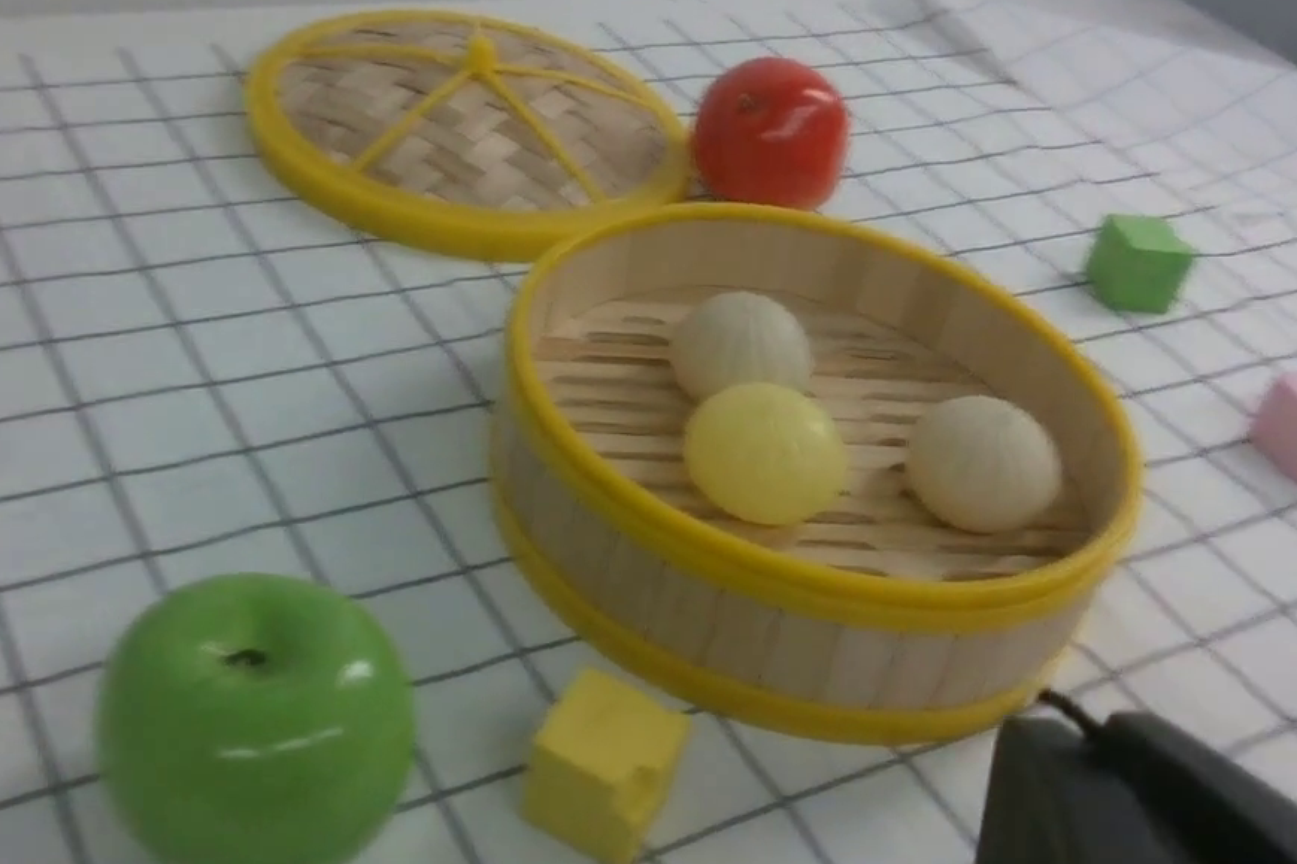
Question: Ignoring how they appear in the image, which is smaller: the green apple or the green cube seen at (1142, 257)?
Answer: the green cube

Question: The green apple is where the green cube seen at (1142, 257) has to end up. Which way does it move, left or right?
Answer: left

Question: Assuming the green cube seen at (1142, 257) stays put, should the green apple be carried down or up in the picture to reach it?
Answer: up

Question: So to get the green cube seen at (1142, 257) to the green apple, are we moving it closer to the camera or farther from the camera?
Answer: closer

